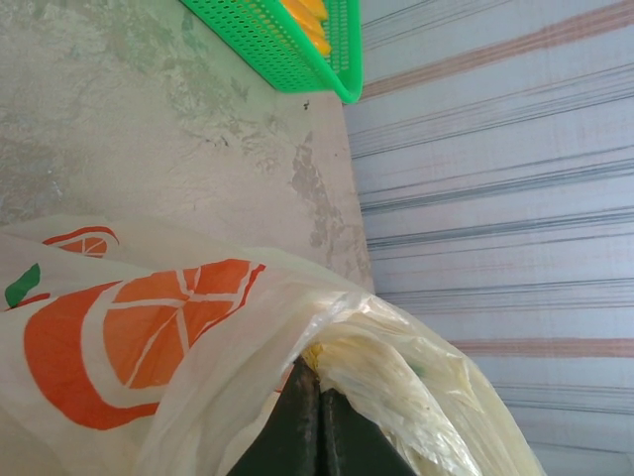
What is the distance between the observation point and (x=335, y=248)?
0.608 metres

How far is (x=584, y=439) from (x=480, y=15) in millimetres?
772

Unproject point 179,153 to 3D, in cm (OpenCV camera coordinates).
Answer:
(-11.7, -7.2, 33.9)

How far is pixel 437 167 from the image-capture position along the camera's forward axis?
28.15 inches

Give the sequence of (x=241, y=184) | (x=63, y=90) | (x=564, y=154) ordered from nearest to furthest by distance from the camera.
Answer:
(x=63, y=90)
(x=241, y=184)
(x=564, y=154)

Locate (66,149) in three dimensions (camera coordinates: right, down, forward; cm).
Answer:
(-16.2, -5.7, 25.1)

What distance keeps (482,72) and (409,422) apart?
2.310 ft

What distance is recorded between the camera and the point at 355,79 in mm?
496

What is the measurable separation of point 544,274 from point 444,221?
192mm

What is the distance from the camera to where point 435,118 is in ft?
2.297

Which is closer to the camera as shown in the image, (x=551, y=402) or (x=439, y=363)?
(x=439, y=363)

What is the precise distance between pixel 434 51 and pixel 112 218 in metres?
0.626

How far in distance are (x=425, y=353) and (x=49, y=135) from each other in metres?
0.258

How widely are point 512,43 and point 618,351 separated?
54.7 centimetres

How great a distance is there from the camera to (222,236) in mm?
377

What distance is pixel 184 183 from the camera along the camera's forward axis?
0.341 meters

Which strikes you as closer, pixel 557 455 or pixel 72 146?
pixel 72 146

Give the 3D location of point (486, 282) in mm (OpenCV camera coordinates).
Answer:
(324, 87, 716)

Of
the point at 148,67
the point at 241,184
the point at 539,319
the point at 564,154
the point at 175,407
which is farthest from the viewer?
the point at 539,319

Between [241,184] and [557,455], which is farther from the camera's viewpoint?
[557,455]

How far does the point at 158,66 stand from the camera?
12.94 inches

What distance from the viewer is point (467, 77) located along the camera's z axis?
0.667 m

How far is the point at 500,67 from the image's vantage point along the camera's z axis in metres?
0.643
